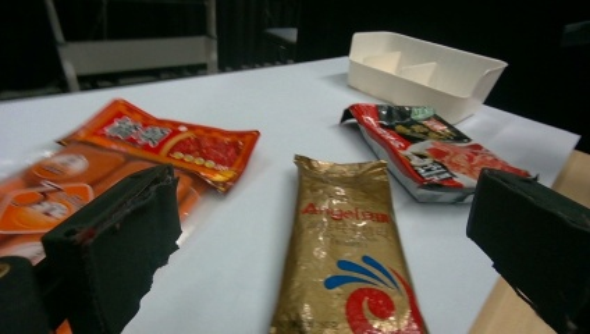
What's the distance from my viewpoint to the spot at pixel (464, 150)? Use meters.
0.323 meters
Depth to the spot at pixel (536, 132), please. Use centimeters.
49.7 centimeters
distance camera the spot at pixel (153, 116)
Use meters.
0.352 meters
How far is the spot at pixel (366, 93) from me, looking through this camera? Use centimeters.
55.3 centimeters
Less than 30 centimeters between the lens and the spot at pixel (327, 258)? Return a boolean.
true
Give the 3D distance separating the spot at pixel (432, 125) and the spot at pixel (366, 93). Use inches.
6.5 inches
